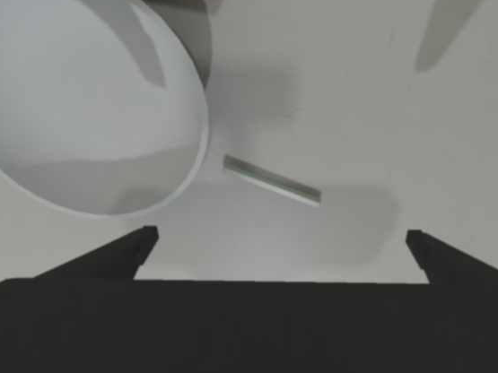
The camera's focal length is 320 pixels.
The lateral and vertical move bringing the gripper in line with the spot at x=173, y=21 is 2.0 in left and 3.4 in up.
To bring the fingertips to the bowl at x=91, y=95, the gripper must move 3.8 in left, 2.0 in up and 1.8 in forward.
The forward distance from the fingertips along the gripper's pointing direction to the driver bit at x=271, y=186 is 1.9 in.
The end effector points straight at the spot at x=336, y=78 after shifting 1.1 in right and 2.3 in up.
